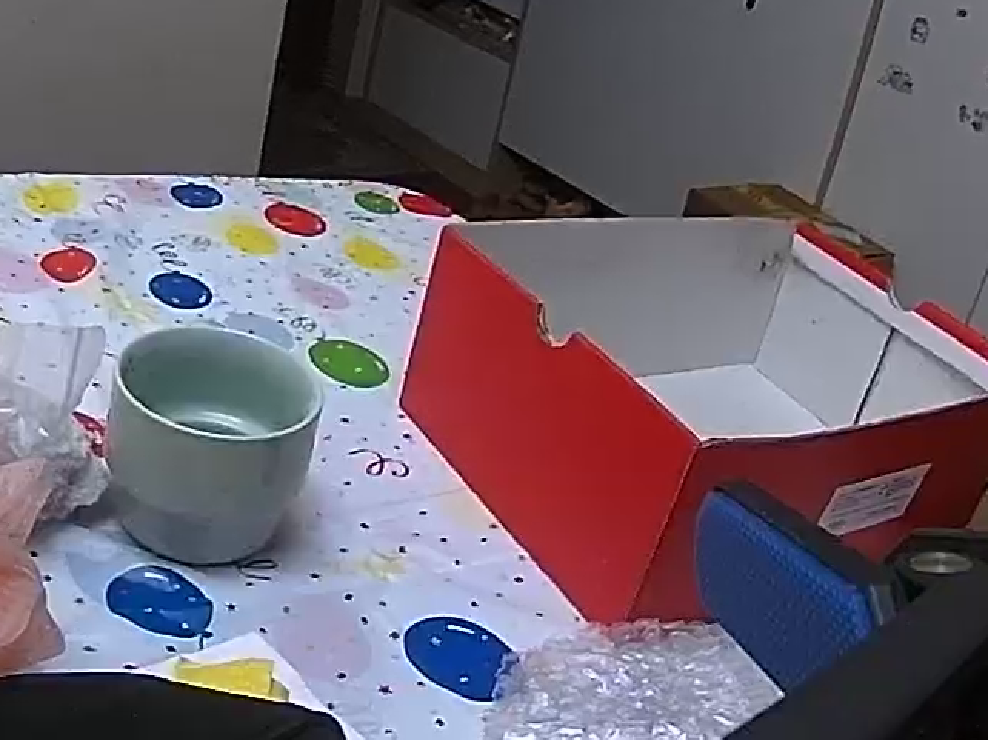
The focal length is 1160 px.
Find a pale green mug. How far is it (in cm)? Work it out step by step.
Location: (197, 383)
Endpoints: (108, 428), (310, 463)
Size in the image = sqrt((310 - 108)^2 + (463 - 428)^2) = 205 px
Real size ≈ 8.2 cm
Distance from the camera = focal length * real size / size in the image = 1160 * 8.2 / 205 = 46.4 cm
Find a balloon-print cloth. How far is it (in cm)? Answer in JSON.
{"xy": [402, 613], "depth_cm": 46.8}
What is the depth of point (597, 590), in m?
0.474
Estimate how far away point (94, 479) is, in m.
0.477
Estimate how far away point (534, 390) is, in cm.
51.8
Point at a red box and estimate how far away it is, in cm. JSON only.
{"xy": [599, 376], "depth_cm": 47.7}
